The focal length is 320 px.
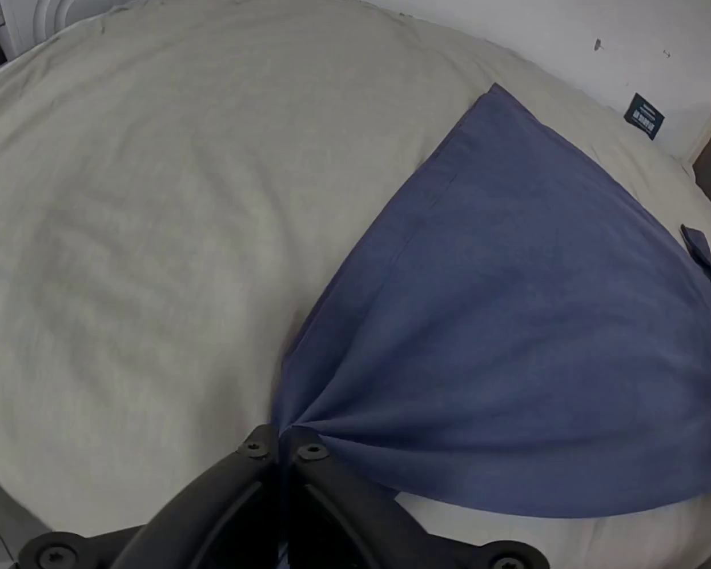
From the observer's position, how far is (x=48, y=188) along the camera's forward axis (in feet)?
0.496

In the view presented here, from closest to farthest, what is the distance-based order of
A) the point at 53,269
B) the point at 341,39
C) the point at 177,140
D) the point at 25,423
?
the point at 25,423
the point at 53,269
the point at 177,140
the point at 341,39

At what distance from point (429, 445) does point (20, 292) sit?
0.761 feet

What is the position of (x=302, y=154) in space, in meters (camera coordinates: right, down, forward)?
(-0.035, -0.091, 0.214)

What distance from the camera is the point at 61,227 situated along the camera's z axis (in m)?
0.140

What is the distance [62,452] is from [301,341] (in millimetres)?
123

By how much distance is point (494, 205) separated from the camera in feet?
0.777

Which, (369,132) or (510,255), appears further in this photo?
(369,132)

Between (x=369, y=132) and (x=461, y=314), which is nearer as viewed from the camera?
(x=461, y=314)

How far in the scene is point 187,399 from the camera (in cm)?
11.7

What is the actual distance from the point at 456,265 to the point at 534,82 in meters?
0.611

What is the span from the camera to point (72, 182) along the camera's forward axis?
0.159 meters

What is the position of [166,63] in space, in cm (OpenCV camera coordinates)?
(-20.2, -25.7, 27.0)

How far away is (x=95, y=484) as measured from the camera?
8.6 cm

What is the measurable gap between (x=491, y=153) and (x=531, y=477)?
26.1 cm

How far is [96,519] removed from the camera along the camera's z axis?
7.9 cm

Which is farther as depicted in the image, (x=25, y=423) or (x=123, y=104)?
(x=123, y=104)

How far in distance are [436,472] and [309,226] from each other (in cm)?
14.4

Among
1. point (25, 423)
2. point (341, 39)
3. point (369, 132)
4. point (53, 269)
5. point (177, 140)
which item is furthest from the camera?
point (341, 39)

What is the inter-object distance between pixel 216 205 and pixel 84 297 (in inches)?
3.59

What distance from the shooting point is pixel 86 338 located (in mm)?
115

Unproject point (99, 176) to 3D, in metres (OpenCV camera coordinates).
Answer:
(-0.172, -0.076, 0.167)

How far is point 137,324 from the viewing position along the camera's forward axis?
127 mm
